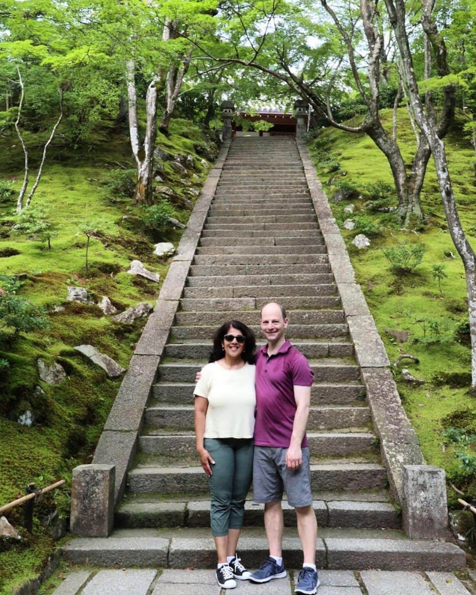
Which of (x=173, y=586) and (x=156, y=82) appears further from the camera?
(x=156, y=82)

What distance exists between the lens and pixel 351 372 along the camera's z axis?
5955mm

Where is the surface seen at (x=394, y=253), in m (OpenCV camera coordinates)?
(2.67, -0.75, 8.41)

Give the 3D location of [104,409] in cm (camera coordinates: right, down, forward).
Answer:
(-145, 122, 539)

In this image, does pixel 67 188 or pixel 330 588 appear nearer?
pixel 330 588

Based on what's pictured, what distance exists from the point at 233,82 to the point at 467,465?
16558mm

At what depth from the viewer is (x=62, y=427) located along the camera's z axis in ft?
15.5

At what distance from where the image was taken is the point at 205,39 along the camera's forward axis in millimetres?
11491

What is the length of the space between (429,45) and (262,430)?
30.8 feet

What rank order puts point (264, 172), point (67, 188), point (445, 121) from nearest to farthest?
point (445, 121) < point (67, 188) < point (264, 172)

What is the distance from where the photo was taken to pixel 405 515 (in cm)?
408

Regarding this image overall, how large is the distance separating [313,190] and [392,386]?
25.0 ft

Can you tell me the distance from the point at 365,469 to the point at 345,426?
0.71 m

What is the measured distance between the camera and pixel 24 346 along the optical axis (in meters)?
5.20

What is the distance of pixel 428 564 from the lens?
3719 millimetres

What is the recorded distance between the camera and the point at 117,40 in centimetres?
882

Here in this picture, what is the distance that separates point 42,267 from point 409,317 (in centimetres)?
546

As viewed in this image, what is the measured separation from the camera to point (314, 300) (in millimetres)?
7471

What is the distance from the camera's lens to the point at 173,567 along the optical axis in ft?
12.3

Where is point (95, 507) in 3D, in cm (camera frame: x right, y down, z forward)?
(-115, 169, 398)

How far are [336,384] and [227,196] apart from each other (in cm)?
725

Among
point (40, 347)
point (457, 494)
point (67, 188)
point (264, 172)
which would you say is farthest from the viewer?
point (264, 172)
